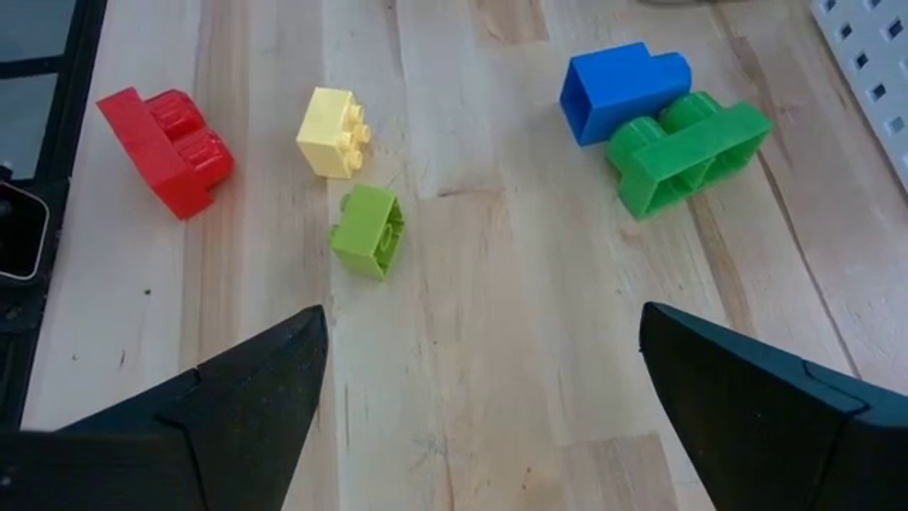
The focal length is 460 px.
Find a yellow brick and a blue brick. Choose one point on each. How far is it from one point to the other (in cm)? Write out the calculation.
Yellow brick: pixel (334, 132), depth ≈ 21.5 cm
Blue brick: pixel (624, 88), depth ≈ 21.7 cm
Gap in the image plane ≈ 13.8 cm
Depth gap = 21.7 - 21.5 = 0.2 cm
Straight-line distance = √(gap in the image plane² + depth gap²) = √(13.8² + 0.2²) = 13.8 cm
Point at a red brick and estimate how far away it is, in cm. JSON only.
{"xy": [163, 149], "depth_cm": 21.5}
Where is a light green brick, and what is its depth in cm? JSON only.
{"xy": [369, 227], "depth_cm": 19.6}
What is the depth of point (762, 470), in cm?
7.2
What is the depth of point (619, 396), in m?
0.196
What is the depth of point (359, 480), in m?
0.189
